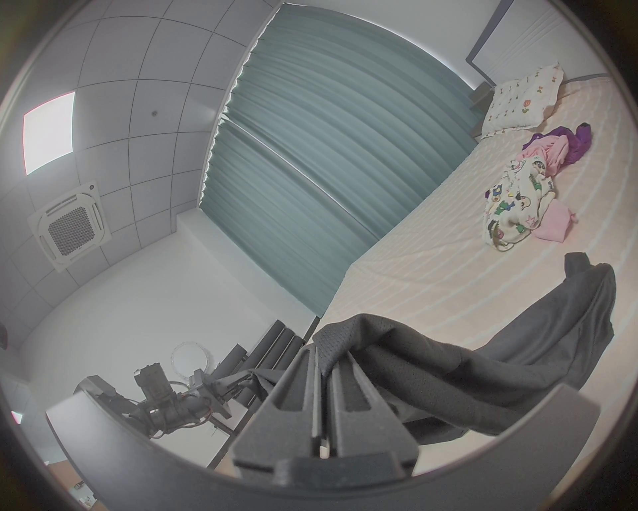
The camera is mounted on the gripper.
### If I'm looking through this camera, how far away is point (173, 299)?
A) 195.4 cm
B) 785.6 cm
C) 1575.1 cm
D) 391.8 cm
A

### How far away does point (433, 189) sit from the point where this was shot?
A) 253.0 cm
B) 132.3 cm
B

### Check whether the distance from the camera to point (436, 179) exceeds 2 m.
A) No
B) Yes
A

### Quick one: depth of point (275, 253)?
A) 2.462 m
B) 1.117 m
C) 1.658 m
A

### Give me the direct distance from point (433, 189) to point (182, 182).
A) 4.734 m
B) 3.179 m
B

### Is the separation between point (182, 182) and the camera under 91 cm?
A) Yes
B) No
B

